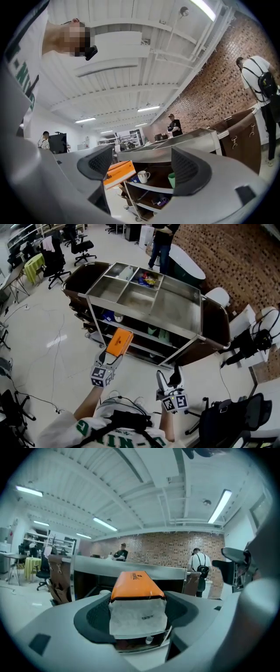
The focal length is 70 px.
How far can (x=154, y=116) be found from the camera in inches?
197.38

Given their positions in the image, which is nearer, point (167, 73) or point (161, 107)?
point (167, 73)

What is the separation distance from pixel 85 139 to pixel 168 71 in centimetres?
557.1

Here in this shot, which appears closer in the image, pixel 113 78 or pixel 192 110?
pixel 113 78

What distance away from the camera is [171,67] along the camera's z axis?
1828 millimetres

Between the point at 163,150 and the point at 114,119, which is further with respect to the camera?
the point at 114,119

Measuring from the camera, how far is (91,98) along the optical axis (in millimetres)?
1902

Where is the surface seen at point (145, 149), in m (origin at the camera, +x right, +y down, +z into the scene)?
(0.047, 0.352, 0.598)

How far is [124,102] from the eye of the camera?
3012 millimetres

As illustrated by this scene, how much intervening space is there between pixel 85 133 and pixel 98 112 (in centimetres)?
200.1

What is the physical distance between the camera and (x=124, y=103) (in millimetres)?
3063

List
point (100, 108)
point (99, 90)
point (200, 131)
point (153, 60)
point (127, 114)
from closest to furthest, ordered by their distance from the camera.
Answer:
1. point (200, 131)
2. point (153, 60)
3. point (99, 90)
4. point (100, 108)
5. point (127, 114)

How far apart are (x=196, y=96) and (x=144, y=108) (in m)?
2.237

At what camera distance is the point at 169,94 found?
3.303 m

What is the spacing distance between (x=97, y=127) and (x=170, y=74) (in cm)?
516.1

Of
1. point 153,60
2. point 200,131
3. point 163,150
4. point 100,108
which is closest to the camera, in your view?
point 163,150

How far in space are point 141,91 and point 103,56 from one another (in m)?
1.798

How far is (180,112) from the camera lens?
280.0 cm

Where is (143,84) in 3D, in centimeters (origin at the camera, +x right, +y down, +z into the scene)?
(9.6, -103.8, 228.1)

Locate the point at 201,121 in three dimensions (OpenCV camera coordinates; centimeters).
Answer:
(213.6, 30.0, 183.2)

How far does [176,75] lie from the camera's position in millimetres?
2163

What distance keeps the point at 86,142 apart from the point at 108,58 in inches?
179.74

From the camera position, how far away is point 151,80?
219.8 cm
